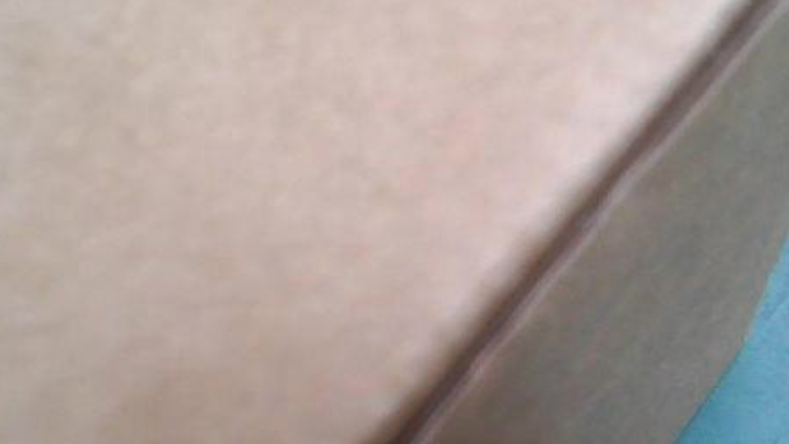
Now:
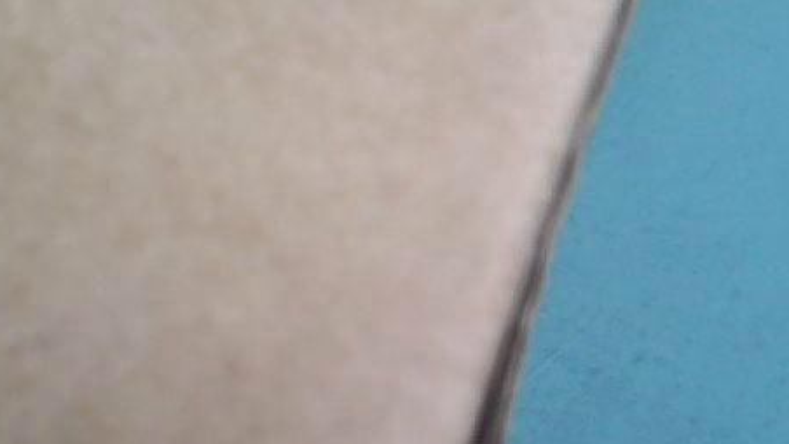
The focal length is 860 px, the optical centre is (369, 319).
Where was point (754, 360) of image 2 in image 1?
out of view
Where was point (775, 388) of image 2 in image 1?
out of view
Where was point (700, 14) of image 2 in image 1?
out of view
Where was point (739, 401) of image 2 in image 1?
out of view
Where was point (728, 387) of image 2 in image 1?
out of view
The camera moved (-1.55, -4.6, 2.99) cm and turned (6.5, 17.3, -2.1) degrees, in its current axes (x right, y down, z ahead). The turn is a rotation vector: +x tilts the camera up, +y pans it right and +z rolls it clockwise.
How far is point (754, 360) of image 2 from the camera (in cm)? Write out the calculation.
Match in image 1: out of view, so can't triangulate
Estimated depth ≈ 24.2 cm
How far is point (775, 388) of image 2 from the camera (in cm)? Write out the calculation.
Match in image 1: out of view, so can't triangulate
Estimated depth ≈ 23.9 cm
